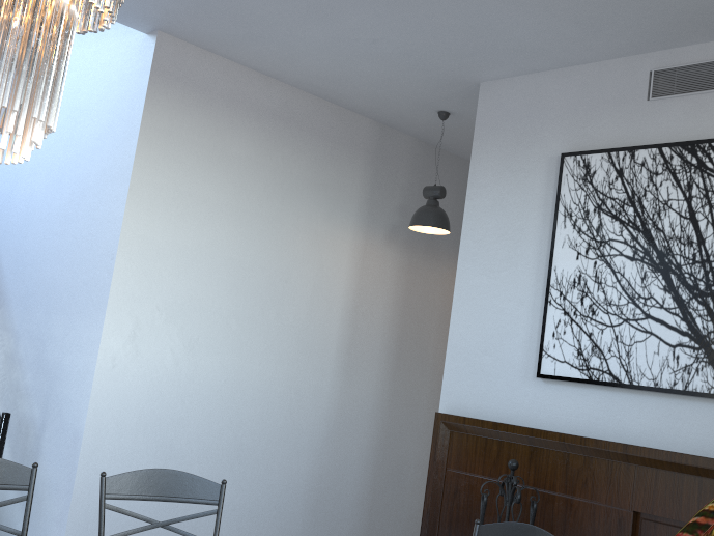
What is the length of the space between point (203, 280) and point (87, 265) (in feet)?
2.42

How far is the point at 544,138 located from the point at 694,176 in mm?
1006

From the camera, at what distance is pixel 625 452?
461 cm

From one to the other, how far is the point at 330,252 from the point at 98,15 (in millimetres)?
4622

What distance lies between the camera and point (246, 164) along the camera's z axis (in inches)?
243

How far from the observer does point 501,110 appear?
5.69 meters

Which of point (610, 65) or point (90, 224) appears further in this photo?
point (90, 224)

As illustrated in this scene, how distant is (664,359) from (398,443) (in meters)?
3.04

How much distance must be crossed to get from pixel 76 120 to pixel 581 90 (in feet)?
11.1

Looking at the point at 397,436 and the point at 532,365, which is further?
the point at 397,436

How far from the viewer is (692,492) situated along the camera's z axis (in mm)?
4379

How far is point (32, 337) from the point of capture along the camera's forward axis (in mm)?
6115

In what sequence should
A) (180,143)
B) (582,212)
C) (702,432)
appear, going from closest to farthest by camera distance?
1. (702,432)
2. (582,212)
3. (180,143)

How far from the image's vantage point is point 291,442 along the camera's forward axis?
6.49 metres

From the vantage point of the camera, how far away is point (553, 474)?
492 cm

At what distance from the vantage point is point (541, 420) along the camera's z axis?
5.07 m

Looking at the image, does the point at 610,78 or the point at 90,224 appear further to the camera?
the point at 90,224

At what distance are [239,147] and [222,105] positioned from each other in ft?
1.01

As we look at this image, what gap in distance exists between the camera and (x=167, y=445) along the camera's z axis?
5.78 metres

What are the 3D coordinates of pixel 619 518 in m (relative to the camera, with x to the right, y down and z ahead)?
(1.29, 1.23, 4.62)

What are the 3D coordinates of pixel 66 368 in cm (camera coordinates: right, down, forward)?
(-181, 63, 569)

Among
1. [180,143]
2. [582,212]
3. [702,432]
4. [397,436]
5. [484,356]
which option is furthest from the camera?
[397,436]

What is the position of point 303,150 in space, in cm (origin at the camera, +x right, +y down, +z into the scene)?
(-39, -84, 653)
